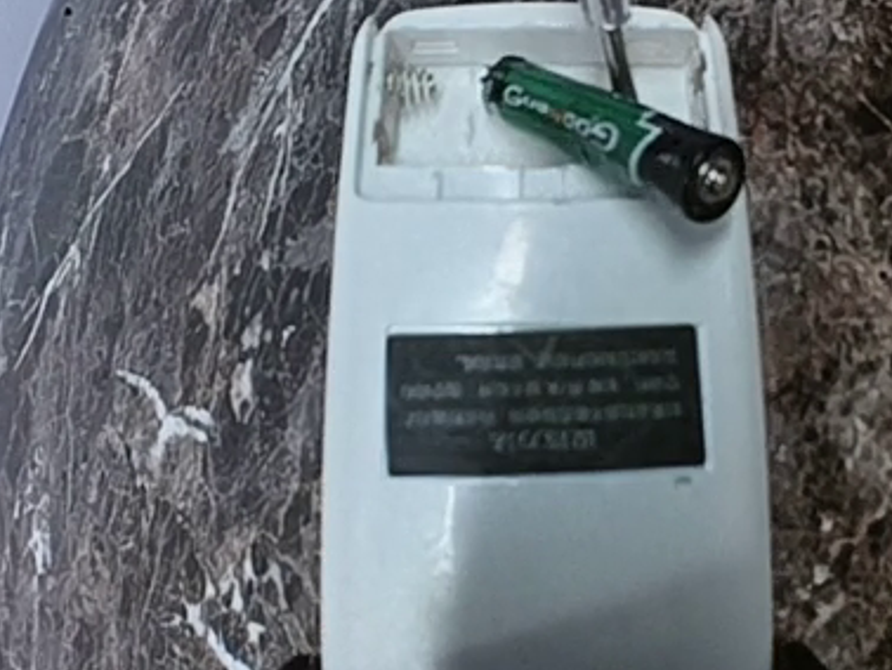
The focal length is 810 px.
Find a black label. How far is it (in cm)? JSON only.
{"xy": [529, 402], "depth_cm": 9.2}
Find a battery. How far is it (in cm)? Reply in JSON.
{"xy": [607, 130], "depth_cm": 9.5}
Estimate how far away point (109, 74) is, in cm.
33.4
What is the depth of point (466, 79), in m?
0.113
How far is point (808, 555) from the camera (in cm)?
11.0
